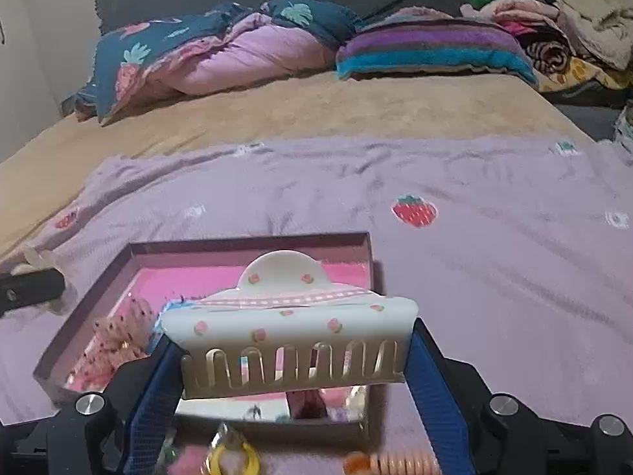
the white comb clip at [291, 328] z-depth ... 10.8 centimeters
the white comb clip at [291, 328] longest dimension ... 7.2 centimeters
